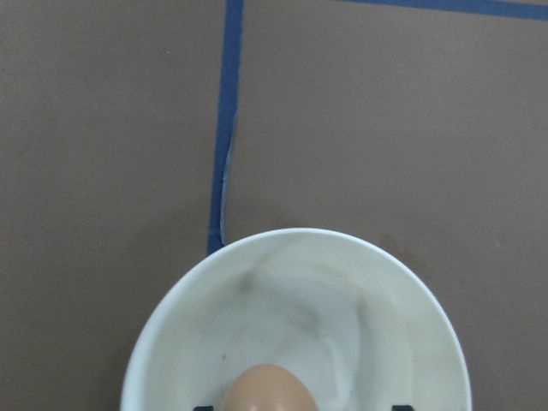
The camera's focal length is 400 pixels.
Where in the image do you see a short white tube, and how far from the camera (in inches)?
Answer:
I can't find the short white tube in this picture.
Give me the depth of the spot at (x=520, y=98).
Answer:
8.6 inches.
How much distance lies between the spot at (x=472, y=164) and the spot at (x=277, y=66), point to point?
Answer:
4.5 inches.
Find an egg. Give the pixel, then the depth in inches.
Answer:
(x=270, y=390), 6.5 inches
